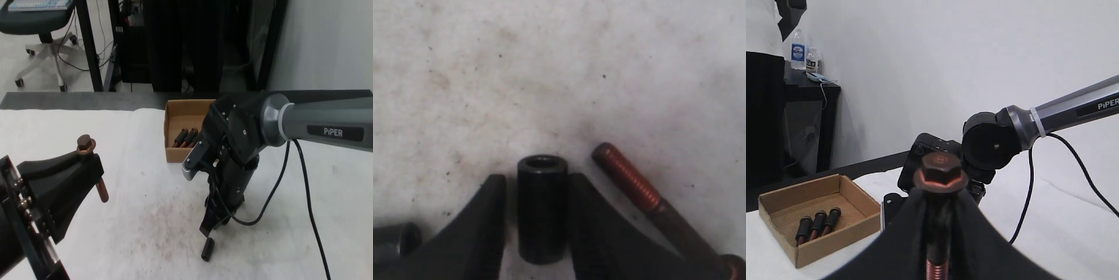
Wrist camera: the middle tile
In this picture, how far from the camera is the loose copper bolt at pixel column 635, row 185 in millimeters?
about 113 millimeters
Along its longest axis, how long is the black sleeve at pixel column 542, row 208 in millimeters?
about 37 millimeters
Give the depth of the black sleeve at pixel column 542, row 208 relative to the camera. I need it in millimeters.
about 106 millimeters
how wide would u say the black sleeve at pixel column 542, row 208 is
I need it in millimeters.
about 17 millimeters
